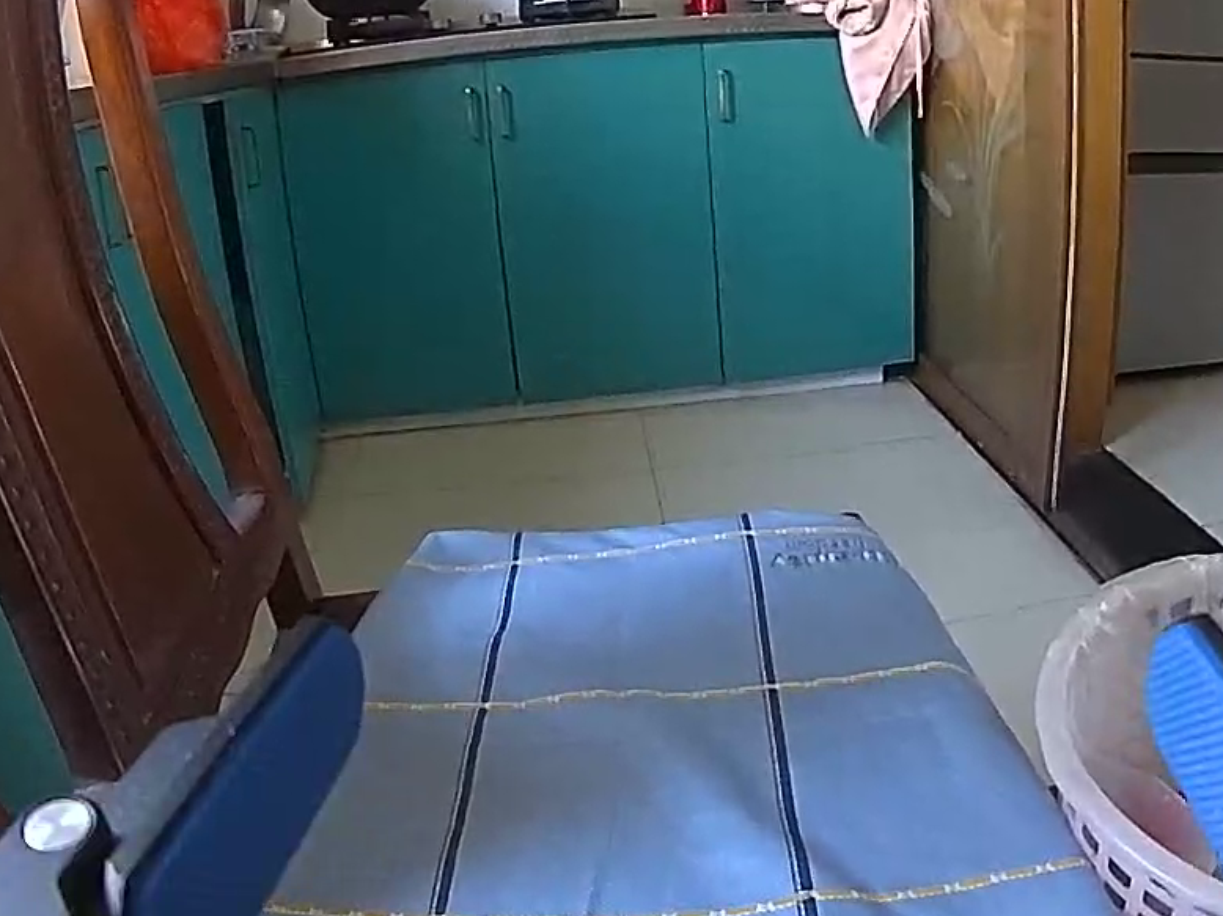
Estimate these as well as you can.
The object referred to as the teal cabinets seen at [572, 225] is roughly 672mm long.
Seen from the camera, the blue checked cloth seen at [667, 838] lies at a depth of 381mm.
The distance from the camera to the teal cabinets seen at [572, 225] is 1777mm.
